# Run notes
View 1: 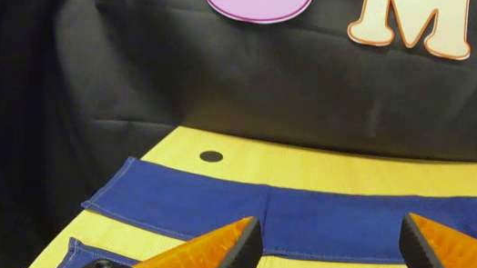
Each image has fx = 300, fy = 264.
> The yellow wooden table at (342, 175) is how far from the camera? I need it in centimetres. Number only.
58.1
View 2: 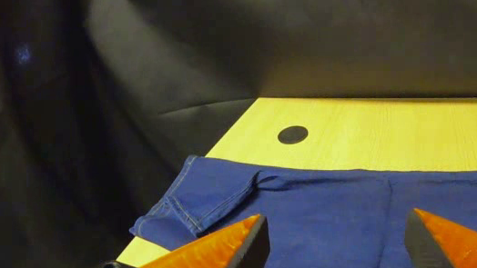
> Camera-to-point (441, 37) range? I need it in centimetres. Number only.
34.7
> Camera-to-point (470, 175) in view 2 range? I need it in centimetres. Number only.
28.0
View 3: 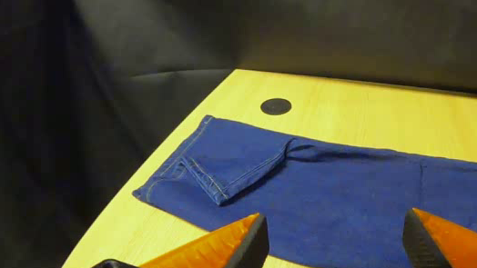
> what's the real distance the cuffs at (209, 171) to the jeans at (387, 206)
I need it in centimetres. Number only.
22.0
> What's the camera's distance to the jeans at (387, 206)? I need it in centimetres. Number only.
28.5
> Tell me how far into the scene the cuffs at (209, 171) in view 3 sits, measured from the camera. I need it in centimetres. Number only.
37.4
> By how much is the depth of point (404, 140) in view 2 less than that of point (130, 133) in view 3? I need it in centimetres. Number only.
40.5
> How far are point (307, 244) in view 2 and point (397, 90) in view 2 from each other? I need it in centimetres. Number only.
34.9
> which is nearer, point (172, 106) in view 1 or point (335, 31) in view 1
point (335, 31) in view 1
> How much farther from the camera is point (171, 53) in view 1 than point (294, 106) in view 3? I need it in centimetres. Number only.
17.1
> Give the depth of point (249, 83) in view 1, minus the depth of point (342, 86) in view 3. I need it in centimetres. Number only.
13.9
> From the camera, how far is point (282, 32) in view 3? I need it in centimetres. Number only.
50.1
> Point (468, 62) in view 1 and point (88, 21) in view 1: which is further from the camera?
point (88, 21) in view 1
